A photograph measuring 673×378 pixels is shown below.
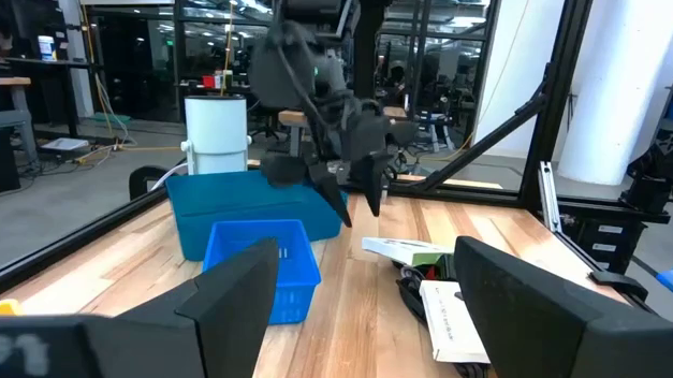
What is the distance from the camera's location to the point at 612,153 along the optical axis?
10.923 feet

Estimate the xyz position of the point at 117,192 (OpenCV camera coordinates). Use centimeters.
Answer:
(-184.9, 3.3, 292.6)

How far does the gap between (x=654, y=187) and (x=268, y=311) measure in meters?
0.911

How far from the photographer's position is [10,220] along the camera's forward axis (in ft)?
7.650

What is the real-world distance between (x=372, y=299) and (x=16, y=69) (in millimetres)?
4459

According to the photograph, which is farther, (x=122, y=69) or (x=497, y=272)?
(x=122, y=69)

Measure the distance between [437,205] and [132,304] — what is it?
0.577m

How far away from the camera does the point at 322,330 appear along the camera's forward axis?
0.354 m

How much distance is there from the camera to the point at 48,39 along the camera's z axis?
337.7 cm

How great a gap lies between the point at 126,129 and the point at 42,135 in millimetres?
969

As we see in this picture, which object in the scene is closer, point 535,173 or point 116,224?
point 116,224

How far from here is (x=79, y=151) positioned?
139.97 inches

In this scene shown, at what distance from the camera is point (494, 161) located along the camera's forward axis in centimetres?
413.9

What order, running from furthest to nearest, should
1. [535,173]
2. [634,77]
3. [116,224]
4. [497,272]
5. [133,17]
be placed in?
[133,17], [634,77], [535,173], [116,224], [497,272]

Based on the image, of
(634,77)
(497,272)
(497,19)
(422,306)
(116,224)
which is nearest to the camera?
(497,272)

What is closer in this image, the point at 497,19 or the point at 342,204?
the point at 342,204

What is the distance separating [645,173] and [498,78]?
363.0 cm

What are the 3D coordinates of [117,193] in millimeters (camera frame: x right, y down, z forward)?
(-1833, 41, 2900)

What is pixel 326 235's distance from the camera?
1.809 feet

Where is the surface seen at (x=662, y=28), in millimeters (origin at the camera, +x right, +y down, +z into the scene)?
(2763, -1358, 2921)

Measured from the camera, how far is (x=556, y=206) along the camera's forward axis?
2.201ft

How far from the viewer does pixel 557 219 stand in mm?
659

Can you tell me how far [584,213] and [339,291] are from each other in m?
0.617
